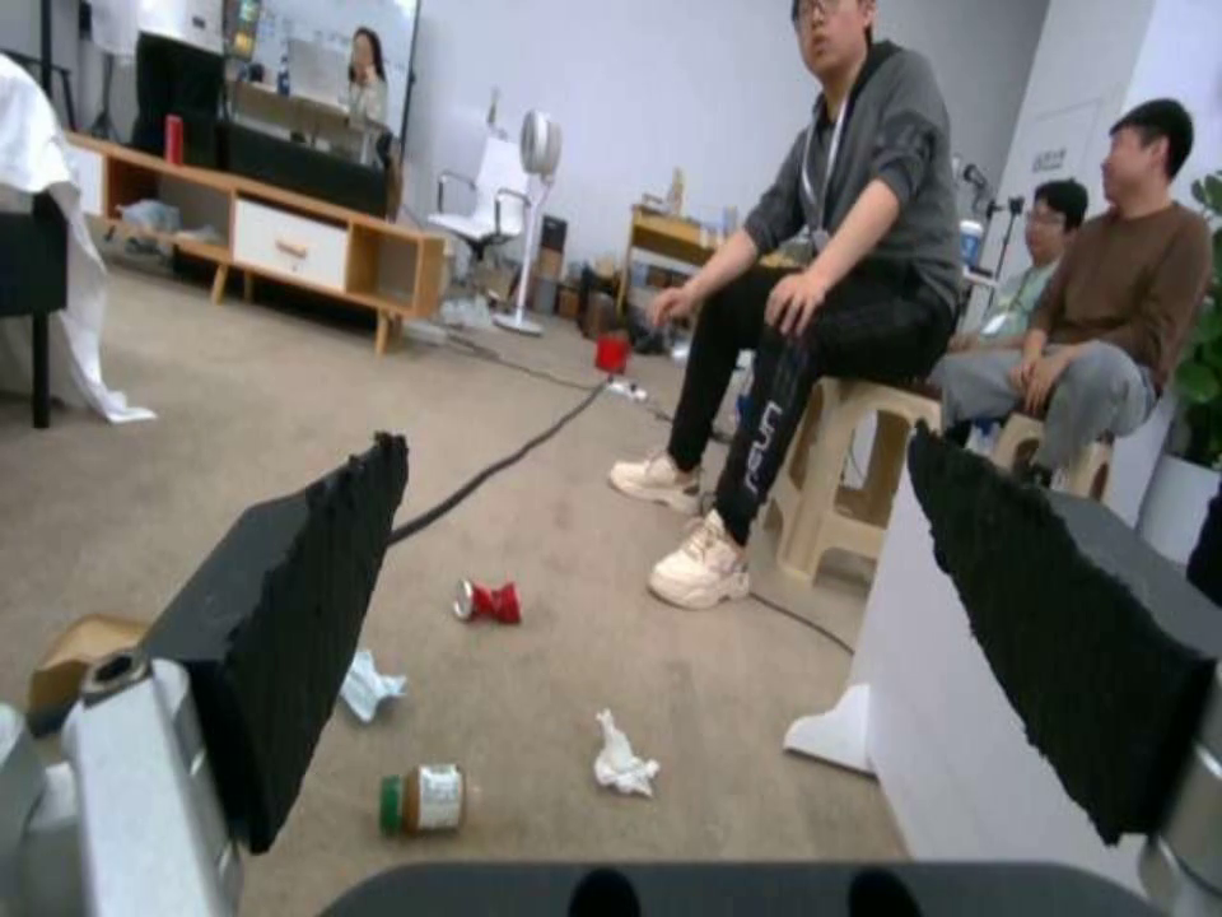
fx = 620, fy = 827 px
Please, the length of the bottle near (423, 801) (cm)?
9.4 centimeters.
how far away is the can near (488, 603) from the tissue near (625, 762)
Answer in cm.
35.2 centimeters.
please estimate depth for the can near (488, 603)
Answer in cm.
107.2 centimeters.
